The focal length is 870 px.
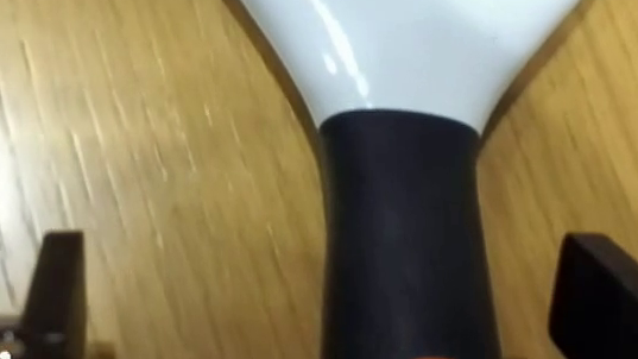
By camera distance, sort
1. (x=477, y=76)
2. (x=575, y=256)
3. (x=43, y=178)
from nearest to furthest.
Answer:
(x=575, y=256)
(x=43, y=178)
(x=477, y=76)

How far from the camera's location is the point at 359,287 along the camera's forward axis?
19.0 cm

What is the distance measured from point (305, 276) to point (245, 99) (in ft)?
0.152

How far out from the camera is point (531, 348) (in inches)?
8.69

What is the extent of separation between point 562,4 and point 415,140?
0.060 m

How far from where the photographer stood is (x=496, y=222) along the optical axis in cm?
22.8

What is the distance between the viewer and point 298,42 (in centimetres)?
21.2

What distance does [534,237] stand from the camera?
230 millimetres

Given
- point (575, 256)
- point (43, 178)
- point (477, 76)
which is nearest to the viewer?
point (575, 256)

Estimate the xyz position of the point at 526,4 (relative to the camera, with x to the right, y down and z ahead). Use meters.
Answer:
(0.050, -0.043, 0.228)

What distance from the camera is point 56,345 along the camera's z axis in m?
0.112

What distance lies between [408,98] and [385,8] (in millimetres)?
23

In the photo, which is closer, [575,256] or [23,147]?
[575,256]

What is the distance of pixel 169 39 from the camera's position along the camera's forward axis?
217mm

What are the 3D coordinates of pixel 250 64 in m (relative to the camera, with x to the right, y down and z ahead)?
(-0.018, -0.029, 0.221)

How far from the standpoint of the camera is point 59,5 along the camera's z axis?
0.211 metres

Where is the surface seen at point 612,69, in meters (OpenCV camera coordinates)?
(0.077, -0.030, 0.252)

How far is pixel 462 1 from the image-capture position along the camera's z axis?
0.222m

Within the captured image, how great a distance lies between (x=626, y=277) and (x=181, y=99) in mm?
109

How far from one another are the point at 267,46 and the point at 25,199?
0.073m

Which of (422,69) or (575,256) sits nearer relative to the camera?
(575,256)

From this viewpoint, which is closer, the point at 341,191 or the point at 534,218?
the point at 341,191

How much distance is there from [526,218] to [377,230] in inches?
2.09
